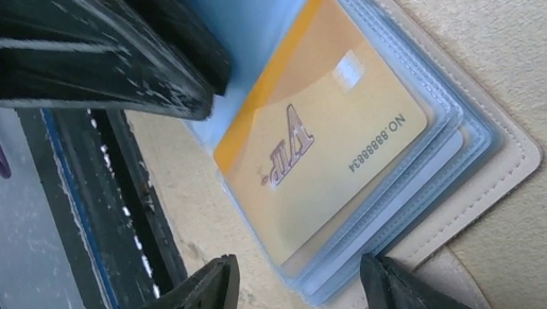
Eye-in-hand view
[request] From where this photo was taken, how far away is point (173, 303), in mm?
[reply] around 97 mm
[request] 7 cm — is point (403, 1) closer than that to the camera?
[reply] nope
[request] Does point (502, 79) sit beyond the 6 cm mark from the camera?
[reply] yep
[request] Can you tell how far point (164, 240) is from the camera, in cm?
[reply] around 26.3 cm
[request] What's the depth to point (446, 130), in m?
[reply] around 0.116 m
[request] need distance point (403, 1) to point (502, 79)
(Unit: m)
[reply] around 0.037 m
